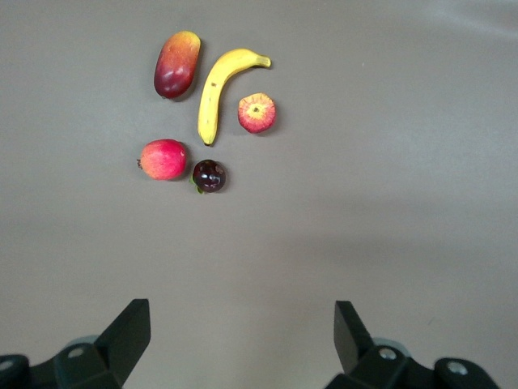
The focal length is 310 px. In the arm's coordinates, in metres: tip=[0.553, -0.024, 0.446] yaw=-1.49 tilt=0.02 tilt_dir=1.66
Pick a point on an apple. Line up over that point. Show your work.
Apple: pixel (256, 113)
Spot straight below the gripper: (260, 209)
Error right in the picture ~ -0.002 m
Error up in the picture ~ 0.173 m
Picture right, in the arm's axes = (cos(yaw), sin(yaw)) = (cos(-1.49), sin(-1.49)) = (0.081, -0.997)
Picture up, in the arm's axes = (-sin(yaw), cos(yaw)) = (0.997, 0.081)
Move = error right * picture right + error up * picture up = -0.002 * (0.081, -0.997) + 0.173 * (0.997, 0.081) = (0.172, 0.016) m
New position = tip + move = (0.553, -0.024) + (0.172, 0.016) = (0.725, -0.008) m
Length of the move = sqrt(0.172**2 + 0.016**2) = 0.173 m
Lined up before the move (within 0.02 m)? 0.173 >= 0.02, so no
